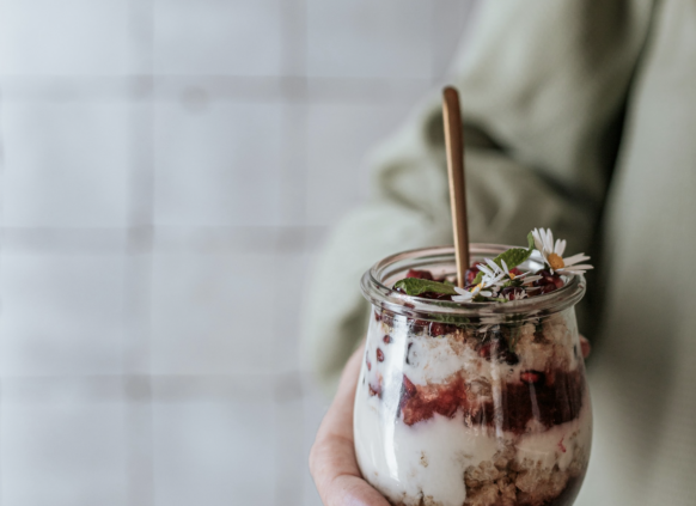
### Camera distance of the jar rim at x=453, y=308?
294mm

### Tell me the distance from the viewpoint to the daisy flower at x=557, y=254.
317mm

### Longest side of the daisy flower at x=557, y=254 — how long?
22mm

